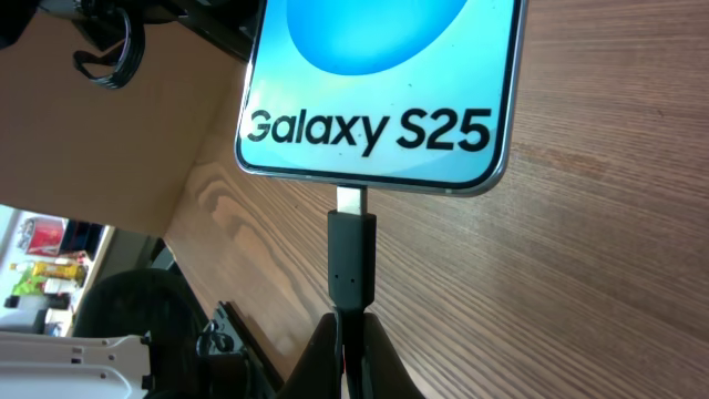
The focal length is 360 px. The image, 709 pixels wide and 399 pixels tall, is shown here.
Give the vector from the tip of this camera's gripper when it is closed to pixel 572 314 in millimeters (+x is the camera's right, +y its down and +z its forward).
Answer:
(161, 49, 164)

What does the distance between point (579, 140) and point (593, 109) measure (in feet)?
0.089

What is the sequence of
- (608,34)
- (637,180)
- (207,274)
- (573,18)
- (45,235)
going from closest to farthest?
1. (637,180)
2. (608,34)
3. (573,18)
4. (207,274)
5. (45,235)

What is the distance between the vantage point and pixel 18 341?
0.981ft

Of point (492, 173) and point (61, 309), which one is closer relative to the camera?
point (492, 173)

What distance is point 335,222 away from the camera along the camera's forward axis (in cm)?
9.0

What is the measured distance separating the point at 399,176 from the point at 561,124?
0.284 m

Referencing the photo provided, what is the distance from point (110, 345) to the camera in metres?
0.351

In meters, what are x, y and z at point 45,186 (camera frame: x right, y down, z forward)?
(-0.626, -0.024, 0.730)

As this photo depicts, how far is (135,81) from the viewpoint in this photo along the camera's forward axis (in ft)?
2.505

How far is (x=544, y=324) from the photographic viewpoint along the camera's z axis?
0.883 feet

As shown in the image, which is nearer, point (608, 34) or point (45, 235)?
point (608, 34)

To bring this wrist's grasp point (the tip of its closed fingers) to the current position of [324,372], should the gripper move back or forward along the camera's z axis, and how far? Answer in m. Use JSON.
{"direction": "back", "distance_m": 0.032}

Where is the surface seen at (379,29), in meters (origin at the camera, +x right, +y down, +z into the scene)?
(0.007, -0.039, 0.083)

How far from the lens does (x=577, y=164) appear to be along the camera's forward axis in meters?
0.283

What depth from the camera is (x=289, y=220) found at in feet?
1.754

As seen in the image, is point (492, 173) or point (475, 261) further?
point (475, 261)

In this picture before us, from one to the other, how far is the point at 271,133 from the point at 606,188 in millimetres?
272

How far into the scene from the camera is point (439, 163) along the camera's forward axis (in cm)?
7.4

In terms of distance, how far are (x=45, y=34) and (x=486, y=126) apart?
885 millimetres

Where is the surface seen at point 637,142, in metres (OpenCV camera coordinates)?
(0.209, -0.041, 0.259)

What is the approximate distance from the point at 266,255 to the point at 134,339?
0.698ft

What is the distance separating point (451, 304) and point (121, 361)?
0.321 metres

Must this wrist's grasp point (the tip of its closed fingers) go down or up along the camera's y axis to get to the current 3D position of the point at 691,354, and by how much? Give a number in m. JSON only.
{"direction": "down", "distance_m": 0.058}

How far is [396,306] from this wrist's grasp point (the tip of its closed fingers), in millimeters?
283

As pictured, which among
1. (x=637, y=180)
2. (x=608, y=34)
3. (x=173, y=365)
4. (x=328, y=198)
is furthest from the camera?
(x=328, y=198)

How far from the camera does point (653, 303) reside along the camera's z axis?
9.04 inches
